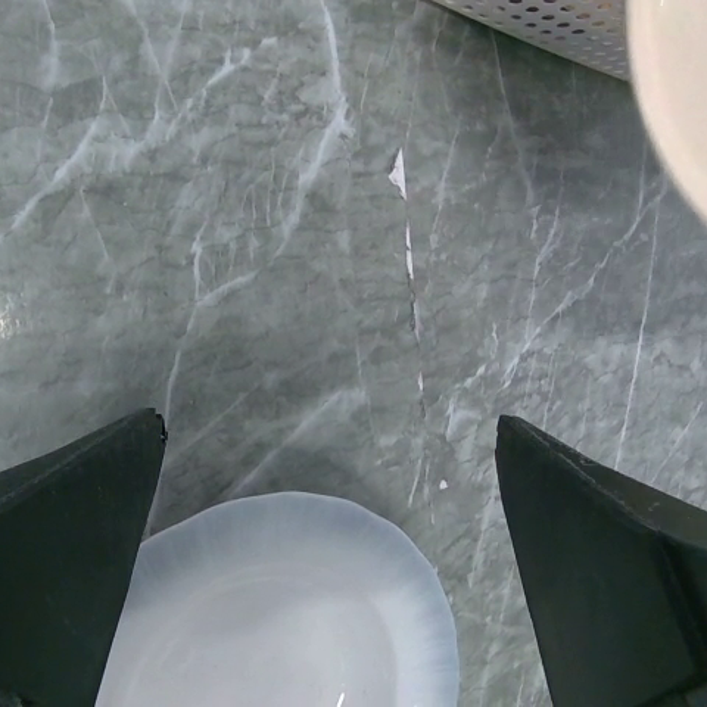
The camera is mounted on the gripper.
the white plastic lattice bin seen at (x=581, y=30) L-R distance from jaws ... 0.123 meters to the right
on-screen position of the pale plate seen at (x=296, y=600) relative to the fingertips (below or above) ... below
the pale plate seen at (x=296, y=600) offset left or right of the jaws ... 0.019 meters to the left
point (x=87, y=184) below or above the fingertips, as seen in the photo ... above
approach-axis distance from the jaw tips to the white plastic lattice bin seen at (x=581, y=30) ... 0.242 meters
